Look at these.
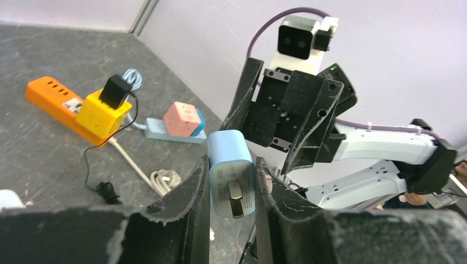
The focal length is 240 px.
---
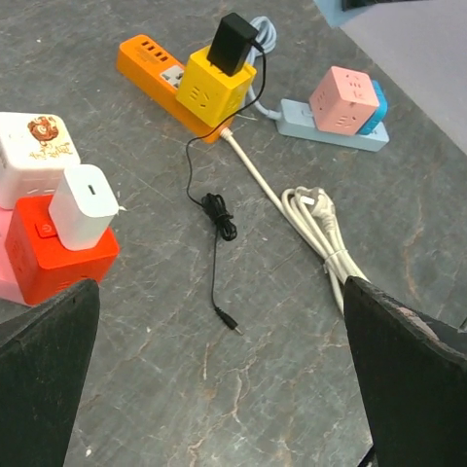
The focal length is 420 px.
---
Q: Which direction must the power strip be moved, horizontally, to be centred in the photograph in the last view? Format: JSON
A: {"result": "right"}
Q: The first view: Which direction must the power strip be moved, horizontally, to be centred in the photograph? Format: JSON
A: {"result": "right"}
